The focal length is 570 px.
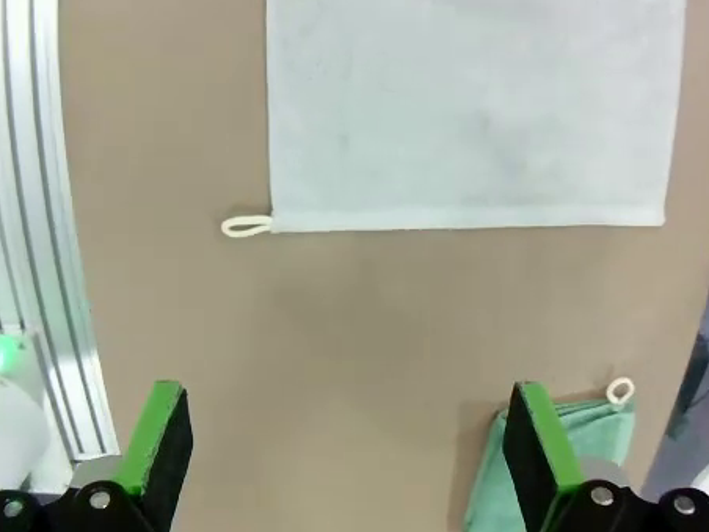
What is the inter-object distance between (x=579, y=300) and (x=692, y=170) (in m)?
0.168

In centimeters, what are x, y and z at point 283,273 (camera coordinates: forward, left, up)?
(43.4, 5.5, -0.6)

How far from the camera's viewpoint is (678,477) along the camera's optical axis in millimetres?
2059

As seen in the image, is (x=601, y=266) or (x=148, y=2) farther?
(x=601, y=266)

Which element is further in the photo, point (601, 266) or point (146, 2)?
point (601, 266)

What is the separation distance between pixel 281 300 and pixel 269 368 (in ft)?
0.206

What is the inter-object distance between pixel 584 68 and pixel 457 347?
258 millimetres

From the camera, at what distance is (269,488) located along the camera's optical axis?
0.515 m

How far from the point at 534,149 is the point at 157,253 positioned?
30.3 cm

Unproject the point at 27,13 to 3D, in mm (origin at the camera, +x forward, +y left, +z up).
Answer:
(441, 310, 239)

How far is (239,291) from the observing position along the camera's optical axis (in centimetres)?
43.3

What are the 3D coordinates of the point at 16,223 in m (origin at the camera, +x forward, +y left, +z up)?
(0.513, 0.347, 0.041)

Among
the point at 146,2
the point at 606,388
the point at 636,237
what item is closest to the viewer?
the point at 146,2

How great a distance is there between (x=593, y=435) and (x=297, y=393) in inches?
12.16

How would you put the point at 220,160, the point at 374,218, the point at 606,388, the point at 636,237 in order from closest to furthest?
the point at 220,160 < the point at 374,218 < the point at 636,237 < the point at 606,388

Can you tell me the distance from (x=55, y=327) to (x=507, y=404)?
18.89 inches

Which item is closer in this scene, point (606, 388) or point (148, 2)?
point (148, 2)

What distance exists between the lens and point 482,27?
388 mm

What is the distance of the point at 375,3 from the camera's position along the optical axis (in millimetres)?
370

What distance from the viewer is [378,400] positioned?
0.494 meters

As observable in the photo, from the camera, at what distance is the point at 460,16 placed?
0.382m

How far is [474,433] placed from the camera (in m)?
0.531

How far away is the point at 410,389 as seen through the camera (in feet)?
1.626
